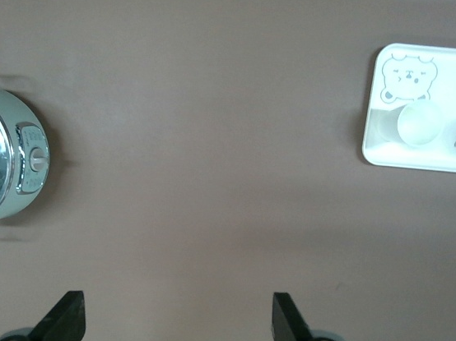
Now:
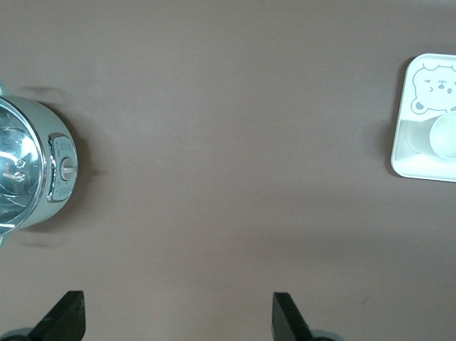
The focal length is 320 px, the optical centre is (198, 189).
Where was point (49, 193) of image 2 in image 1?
[19, 184]
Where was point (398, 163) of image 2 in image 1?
[369, 152]
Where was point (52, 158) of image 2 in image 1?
[20, 148]
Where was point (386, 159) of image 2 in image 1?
[358, 148]
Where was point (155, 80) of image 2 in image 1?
[128, 69]
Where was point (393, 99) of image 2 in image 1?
[364, 88]
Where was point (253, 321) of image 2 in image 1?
[230, 310]
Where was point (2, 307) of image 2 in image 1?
out of view
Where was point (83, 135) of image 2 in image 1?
[54, 125]
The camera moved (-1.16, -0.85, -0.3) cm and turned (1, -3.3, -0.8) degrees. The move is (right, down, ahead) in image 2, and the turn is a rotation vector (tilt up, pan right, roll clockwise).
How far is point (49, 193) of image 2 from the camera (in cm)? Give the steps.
Same point in image 1: (19, 184)
Lens distortion: small
With the camera's turn undone = (19, 184) rotated by (-1, 3.3, 0.8) degrees = (43, 187)
Parallax in x = 43 − 49 = -6 px, too small to triangulate
Depth by eye ≈ 53.1 cm
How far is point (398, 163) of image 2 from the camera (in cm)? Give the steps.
Same point in image 1: (369, 152)
Lens distortion: small
With the camera's turn undone = (369, 152) rotated by (-1, 3.3, 0.8) degrees = (394, 159)
Parallax in x = 394 − 398 = -4 px, too small to triangulate
Depth by eye ≈ 58.3 cm
